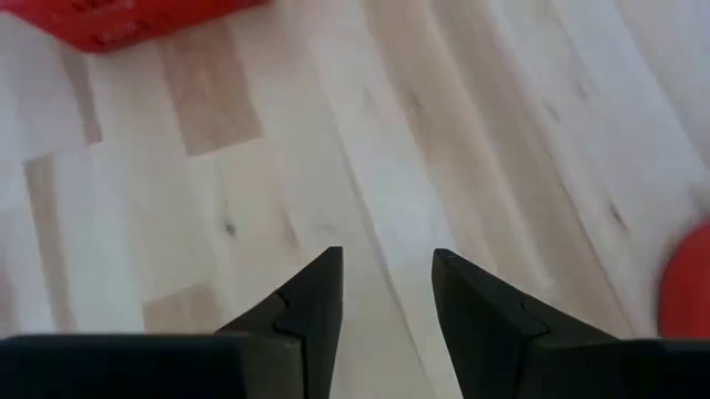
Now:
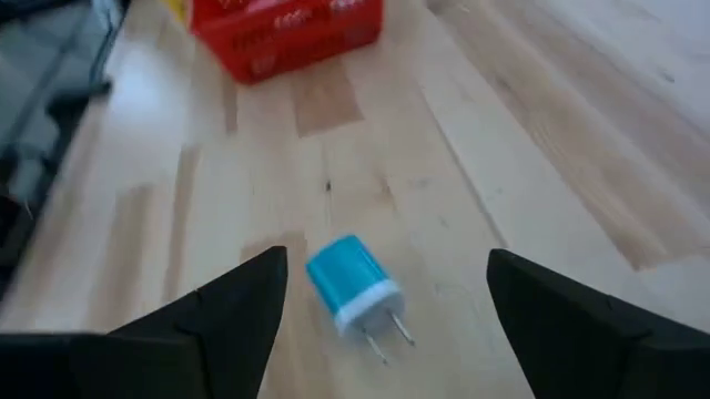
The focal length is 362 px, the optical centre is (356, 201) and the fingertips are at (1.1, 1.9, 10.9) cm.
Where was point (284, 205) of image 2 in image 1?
[182, 251]
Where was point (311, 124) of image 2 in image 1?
[200, 134]
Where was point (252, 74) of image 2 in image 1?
[102, 42]
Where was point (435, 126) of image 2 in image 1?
[340, 152]
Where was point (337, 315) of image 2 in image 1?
out of view
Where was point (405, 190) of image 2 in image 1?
[311, 236]
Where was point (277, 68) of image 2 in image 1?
[141, 33]
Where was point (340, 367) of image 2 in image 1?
out of view
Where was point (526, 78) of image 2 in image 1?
[434, 88]
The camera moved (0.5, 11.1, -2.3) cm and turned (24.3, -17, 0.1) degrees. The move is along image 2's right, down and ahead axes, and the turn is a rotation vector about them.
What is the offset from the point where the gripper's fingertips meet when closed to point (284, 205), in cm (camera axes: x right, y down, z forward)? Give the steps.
In image 1: (182, 251)
Lens distortion: small
Without the rotation = (182, 251) rotated by (-24.3, 17, -0.1) degrees = (286, 415)
Disparity in y = 415 - 205 = 210 px
Pixels from centre = 415 - 201 = 214 px
Depth = (focal length × move down - pixels from centre × move ahead) / disparity = (362 × 11.1 - 214 × (-2.3)) / 210 = (4018.2 - (-492.2)) / 210 = 4510.4 / 210 = 21.5 cm
Right of the camera = (x - centre x) × depth / focal length = (284 - 356) × 21.5 / 362 = -4.3 cm
Down from the camera = (y - centre y) × depth / focal length = (205 - 201) × 21.5 / 362 = 0.2 cm
Offset = (right, down, depth) - fingertips = (-4.3, 0.2, 21.5) - (1.1, 1.9, 10.9) = (-5.4, -1.7, 10.6) cm
Between the fingers? no
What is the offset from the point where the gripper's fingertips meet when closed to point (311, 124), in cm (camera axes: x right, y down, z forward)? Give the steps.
In image 1: (200, 134)
Lens distortion: small
Without the rotation = (200, 134) rotated by (-24.3, 17, -0.1) degrees = (316, 291)
Disparity in y = 291 - 124 = 167 px
Pixels from centre = 291 - 201 = 90 px
Depth = (focal length × move down - pixels from centre × move ahead) / disparity = (362 × 11.1 - 90 × (-2.3)) / 167 = (4018.2 - (-207)) / 167 = 4225.2 / 167 = 25.3 cm
Right of the camera = (x - centre x) × depth / focal length = (311 - 356) × 25.3 / 362 = -3.1 cm
Down from the camera = (y - centre y) × depth / focal length = (124 - 201) × 25.3 / 362 = -5.4 cm
Offset = (right, down, depth) - fingertips = (-3.1, -5.4, 25.3) - (1.1, 1.9, 10.9) = (-4.2, -7.3, 14.4) cm
Between the fingers? no
